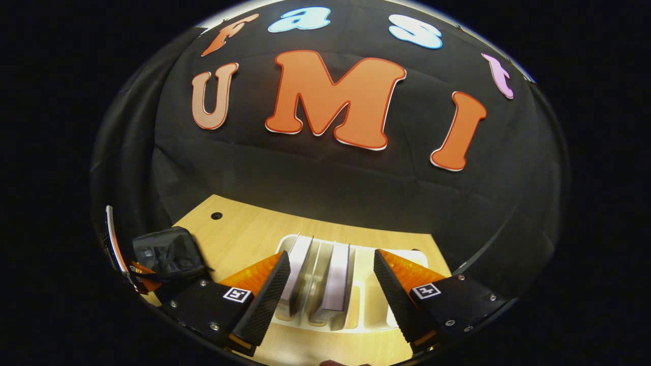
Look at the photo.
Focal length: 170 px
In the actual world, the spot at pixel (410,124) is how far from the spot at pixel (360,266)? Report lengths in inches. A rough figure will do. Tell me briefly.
Close to 18 inches.
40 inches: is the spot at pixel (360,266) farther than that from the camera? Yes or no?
no
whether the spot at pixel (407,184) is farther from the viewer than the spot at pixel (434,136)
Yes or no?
yes
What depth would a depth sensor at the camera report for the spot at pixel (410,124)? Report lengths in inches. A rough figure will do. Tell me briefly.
Estimated at 15 inches.
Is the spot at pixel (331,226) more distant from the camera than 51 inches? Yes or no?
no
